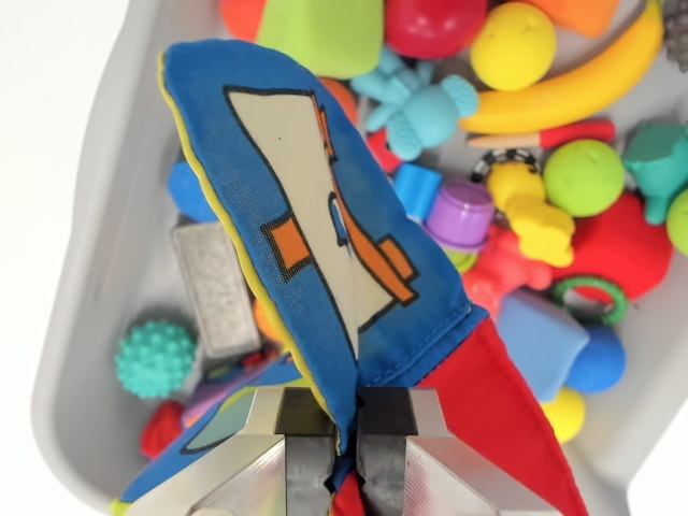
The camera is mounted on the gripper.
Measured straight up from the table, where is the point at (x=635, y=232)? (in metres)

0.000

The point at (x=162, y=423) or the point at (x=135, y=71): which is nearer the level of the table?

point at (x=162, y=423)

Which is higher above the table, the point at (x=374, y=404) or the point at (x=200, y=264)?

point at (x=374, y=404)

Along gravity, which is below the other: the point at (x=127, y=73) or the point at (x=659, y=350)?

point at (x=659, y=350)

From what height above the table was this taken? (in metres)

0.452

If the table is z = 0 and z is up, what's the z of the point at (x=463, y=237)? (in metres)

0.022

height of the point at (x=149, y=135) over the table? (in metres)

0.062

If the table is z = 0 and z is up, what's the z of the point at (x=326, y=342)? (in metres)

0.353

